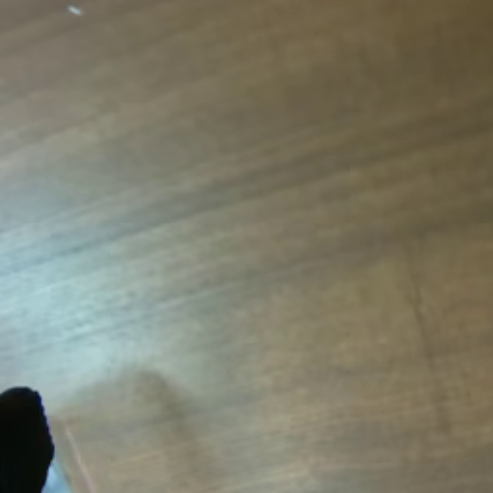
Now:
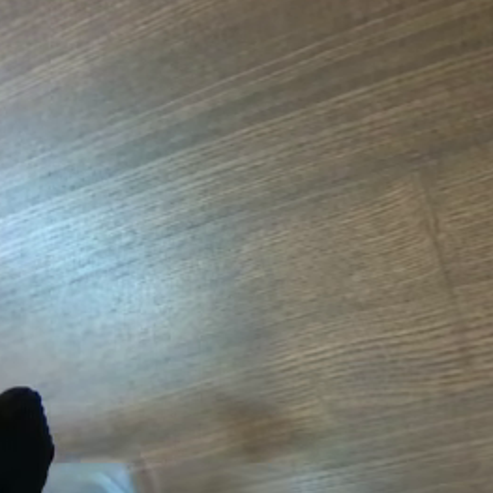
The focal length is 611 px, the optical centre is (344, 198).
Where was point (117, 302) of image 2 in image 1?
[112, 362]
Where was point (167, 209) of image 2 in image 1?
[166, 273]
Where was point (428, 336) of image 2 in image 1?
[409, 403]
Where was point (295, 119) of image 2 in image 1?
[291, 195]
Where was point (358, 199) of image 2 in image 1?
[347, 272]
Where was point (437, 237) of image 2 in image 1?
[419, 309]
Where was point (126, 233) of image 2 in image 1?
[125, 295]
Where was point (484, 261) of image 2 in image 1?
[462, 334]
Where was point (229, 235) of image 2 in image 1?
[224, 301]
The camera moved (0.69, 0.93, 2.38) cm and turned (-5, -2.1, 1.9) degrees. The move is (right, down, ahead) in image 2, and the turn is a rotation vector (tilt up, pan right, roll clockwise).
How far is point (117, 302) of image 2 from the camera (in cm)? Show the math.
Same point in image 1: (112, 362)
Lens distortion: small
Corrected for the turn = (112, 362) rotated by (5, 2.1, -1.9) degrees = (146, 311)
Disparity in x = 146 - 117 = 29 px
Pixels from centre = 146 - 344 = -198 px
Depth = (focal length × move right - pixels from centre × move ahead) / disparity = (611 × 0.69 - (-198) × 2.38) / 29 = (421.59 - (-471.24)) / 29 = 892.83 / 29 = 30.8 cm
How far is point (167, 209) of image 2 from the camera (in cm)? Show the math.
Same point in image 1: (166, 273)
Lens distortion: small
Corrected for the turn = (166, 273) rotated by (5, 2.1, -1.9) degrees = (193, 224)
Disparity in x = 193 - 167 = 26 px
Pixels from centre = 193 - 344 = -151 px
Depth = (focal length × move right - pixels from centre × move ahead) / disparity = (611 × 0.69 - (-151) × 2.38) / 26 = (421.59 - (-359.38)) / 26 = 780.97 / 26 = 30.0 cm
